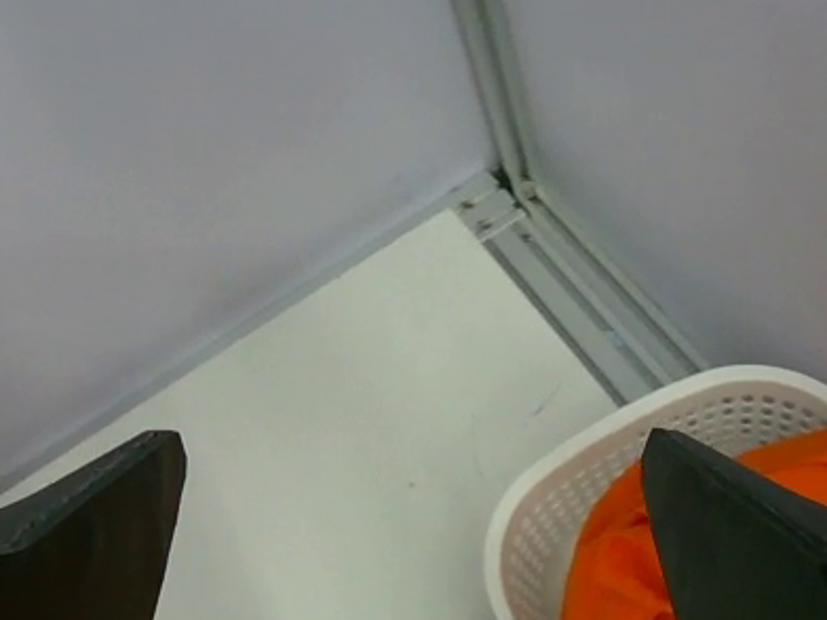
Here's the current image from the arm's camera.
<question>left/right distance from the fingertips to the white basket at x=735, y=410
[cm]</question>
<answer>20.2 centimeters right</answer>
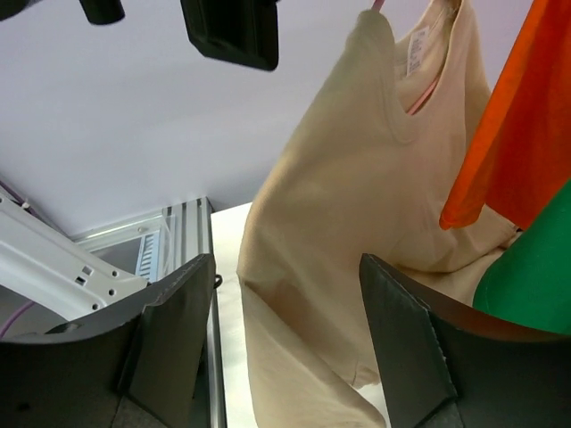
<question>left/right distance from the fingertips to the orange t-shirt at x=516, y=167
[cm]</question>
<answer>16.7 centimeters right</answer>
